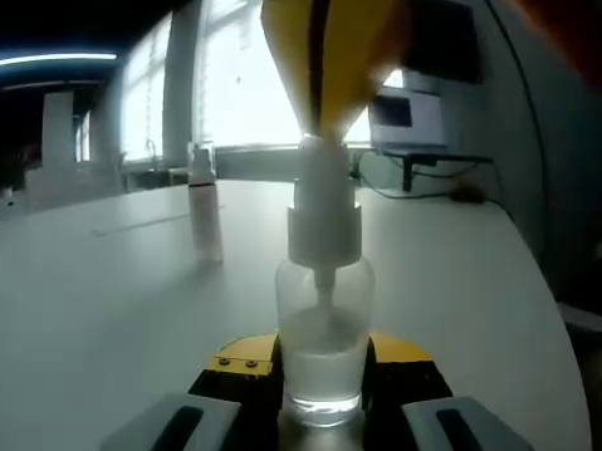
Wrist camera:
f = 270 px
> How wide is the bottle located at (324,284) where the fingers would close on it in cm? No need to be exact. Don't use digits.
Three centimetres
